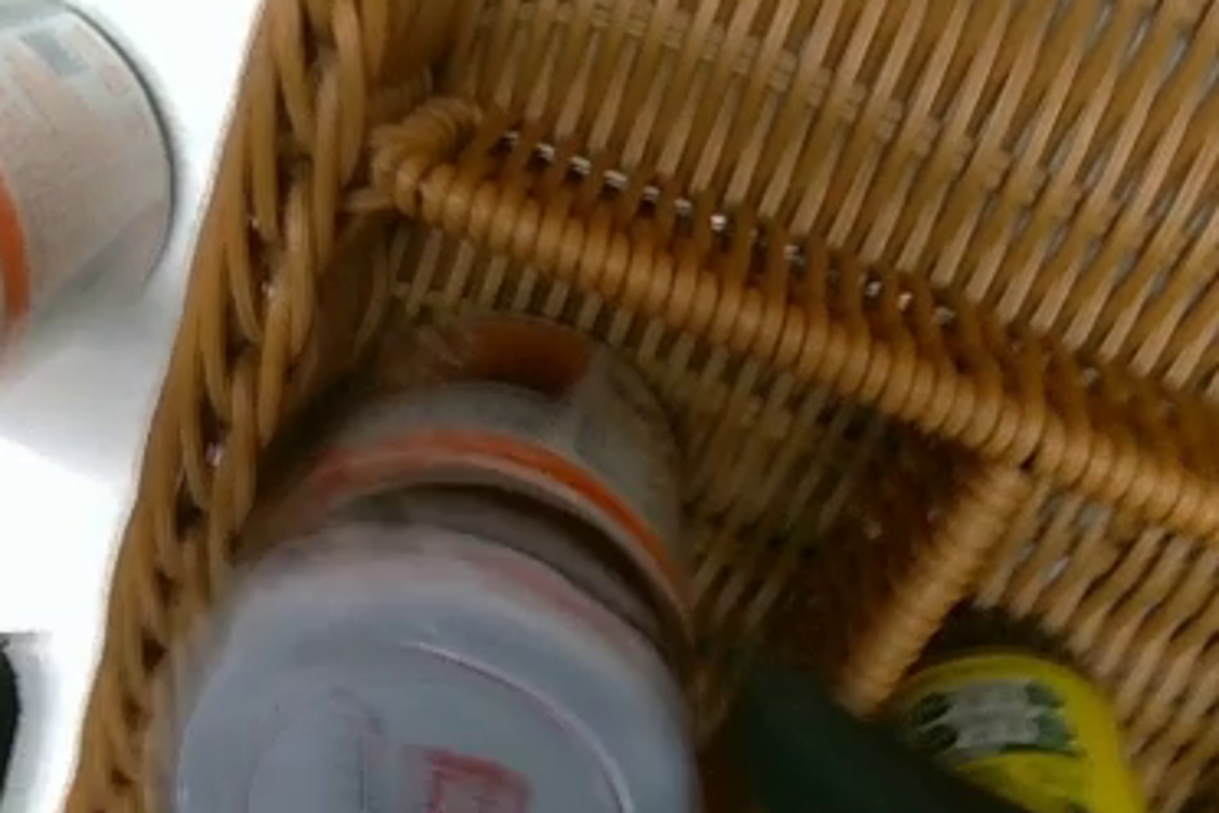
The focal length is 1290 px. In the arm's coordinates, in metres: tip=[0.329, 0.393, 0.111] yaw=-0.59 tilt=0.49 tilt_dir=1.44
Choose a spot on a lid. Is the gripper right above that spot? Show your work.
Lid: pixel (427, 755)
Going straight down, the gripper lands at: (378, 670)
Gap right in the image ≈ 0.008 m
Gap up in the image ≈ -0.004 m
Image right, in the arm's axes = (cos(yaw), sin(yaw)) = (cos(-0.59), sin(-0.59)) = (0.831, -0.556)
Image up, in the arm's axes = (-sin(yaw), cos(yaw)) = (0.556, 0.831)
Move = gap right × image right + gap up × image up = 0.008 × (0.831, -0.556) + (-0.004) × (0.556, 0.831) = (0.004, -0.008) m
New position = tip + move = (0.329, 0.393) + (0.004, -0.008) = (0.333, 0.385) m
Distance to move = √(0.004² + (-0.008)²) = 0.009 m
Lined up (within 0.02 m)? 0.009 < 0.02, so yes
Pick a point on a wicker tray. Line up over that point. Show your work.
Wicker tray: pixel (981, 99)
Going straight down, the gripper lands at: (378, 670)
Gap right in the image ≈ 0.069 m
Gap up in the image ≈ 0.055 m
Image right, in the arm's axes = (cos(yaw), sin(yaw)) = (cos(-0.59), sin(-0.59)) = (0.831, -0.556)
Image up, in the arm's axes = (-sin(yaw), cos(yaw)) = (0.556, 0.831)
Move = gap right × image right + gap up × image up = 0.069 × (0.831, -0.556) + 0.055 × (0.556, 0.831) = (0.088, 0.007) m
New position = tip + move = (0.329, 0.393) + (0.088, 0.007) = (0.417, 0.400) m
Distance to move = √(0.088² + 0.007²) = 0.088 m
Lined up before the move (within 0.02 m)? 0.088 ≥ 0.02, so no
